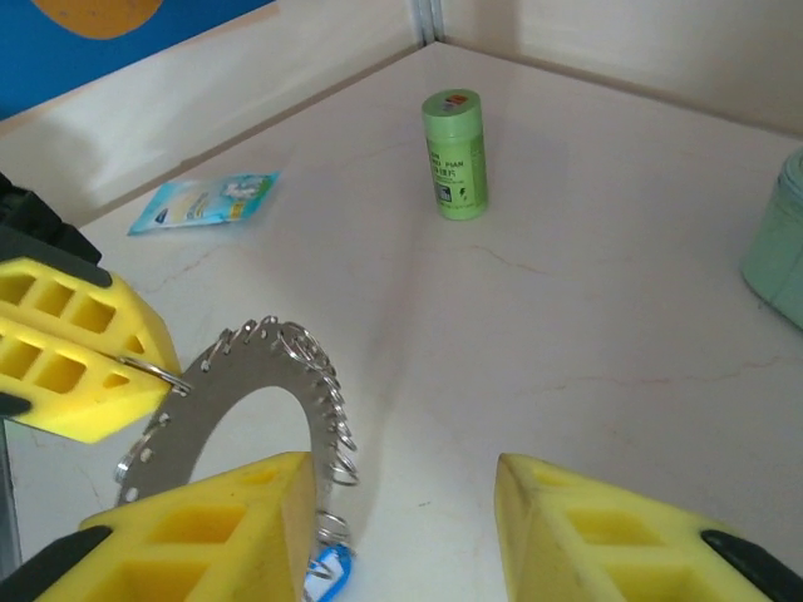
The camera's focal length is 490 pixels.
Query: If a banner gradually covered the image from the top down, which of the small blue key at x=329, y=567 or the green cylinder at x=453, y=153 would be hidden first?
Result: the green cylinder
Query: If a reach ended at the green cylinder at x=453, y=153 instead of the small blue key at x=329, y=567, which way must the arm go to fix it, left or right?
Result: left
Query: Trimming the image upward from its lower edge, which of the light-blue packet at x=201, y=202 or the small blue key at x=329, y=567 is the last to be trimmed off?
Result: the light-blue packet
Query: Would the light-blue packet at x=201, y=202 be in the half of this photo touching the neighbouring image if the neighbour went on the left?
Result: yes
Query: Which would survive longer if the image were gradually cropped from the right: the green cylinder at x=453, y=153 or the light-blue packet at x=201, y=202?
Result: the light-blue packet
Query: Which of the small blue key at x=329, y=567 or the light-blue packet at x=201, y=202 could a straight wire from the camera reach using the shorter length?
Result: the small blue key
